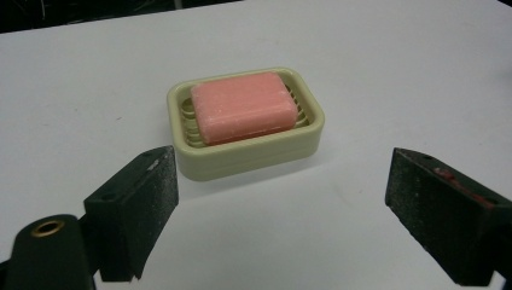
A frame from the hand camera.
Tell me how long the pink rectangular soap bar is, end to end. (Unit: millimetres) 75 mm
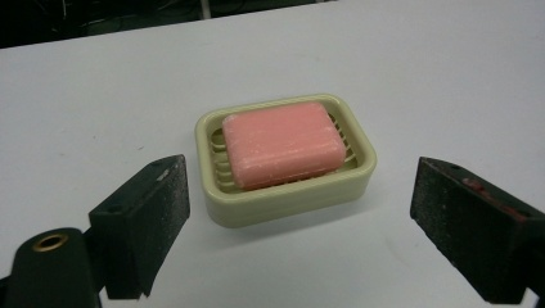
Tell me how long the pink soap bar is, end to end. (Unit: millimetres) 76 mm
